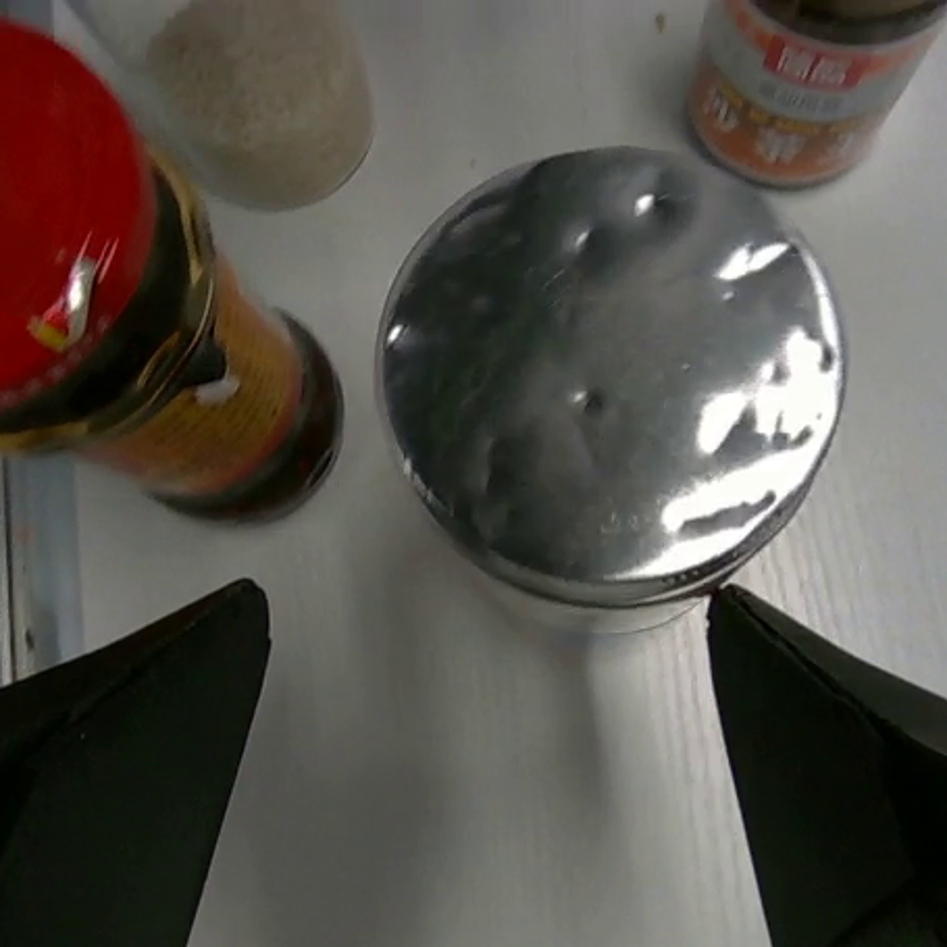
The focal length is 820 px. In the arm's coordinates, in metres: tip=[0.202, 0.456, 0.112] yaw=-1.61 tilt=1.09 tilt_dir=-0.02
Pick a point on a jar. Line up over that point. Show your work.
Jar: pixel (1, 229)
Where the gripper would land: (511, 631)
Offset right in the picture ~ -0.068 m
Offset up in the picture ~ 0.049 m
Picture right, in the arm's axes = (cos(yaw), sin(yaw)) = (cos(-1.61), sin(-1.61)) = (-0.039, -0.999)
Picture up, in the arm's axes = (-sin(yaw), cos(yaw)) = (0.999, -0.039)
Move = offset right * picture right + offset up * picture up = -0.068 * (-0.039, -0.999) + 0.049 * (0.999, -0.039) = (0.052, 0.066) m
Target = tip + move = (0.202, 0.456) + (0.052, 0.066) = (0.254, 0.522) m
Distance to move = sqrt(0.052**2 + 0.066**2) = 0.084 m
Lined up to begin with (within 0.02 m)? 0.084 >= 0.02, so no
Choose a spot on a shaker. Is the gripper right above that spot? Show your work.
Shaker: pixel (261, 84)
Where the gripper would land: (511, 631)
Offset right in the picture ~ -0.068 m
Offset up in the picture ~ 0.143 m
Picture right, in the arm's axes = (cos(yaw), sin(yaw)) = (cos(-1.61), sin(-1.61)) = (-0.039, -0.999)
Picture up, in the arm's axes = (-sin(yaw), cos(yaw)) = (0.999, -0.039)
Move = offset right * picture right + offset up * picture up = -0.068 * (-0.039, -0.999) + 0.143 * (0.999, -0.039) = (0.146, 0.062) m
Target = tip + move = (0.202, 0.456) + (0.146, 0.062) = (0.348, 0.518) m
Distance to move = sqrt(0.146**2 + 0.062**2) = 0.159 m
Lined up (within 0.02 m)? 0.159 >= 0.02, so no
